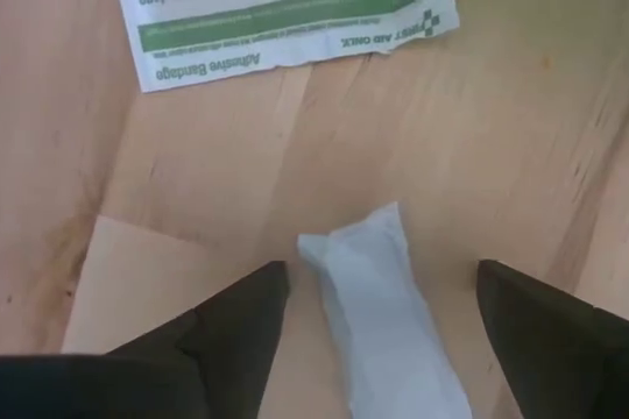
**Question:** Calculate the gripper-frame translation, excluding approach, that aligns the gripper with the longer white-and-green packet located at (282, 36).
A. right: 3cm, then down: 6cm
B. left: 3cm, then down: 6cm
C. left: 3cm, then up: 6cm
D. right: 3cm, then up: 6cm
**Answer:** C. left: 3cm, then up: 6cm

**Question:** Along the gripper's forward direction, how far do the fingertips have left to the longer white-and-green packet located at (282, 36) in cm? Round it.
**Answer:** 2cm

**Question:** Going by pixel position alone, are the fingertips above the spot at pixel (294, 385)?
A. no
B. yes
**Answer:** B. yes

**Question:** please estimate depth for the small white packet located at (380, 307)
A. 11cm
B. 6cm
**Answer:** A. 11cm

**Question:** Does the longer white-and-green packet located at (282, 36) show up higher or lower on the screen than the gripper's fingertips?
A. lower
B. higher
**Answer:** B. higher

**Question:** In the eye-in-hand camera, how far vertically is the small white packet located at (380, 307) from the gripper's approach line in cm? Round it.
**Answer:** down: 1cm

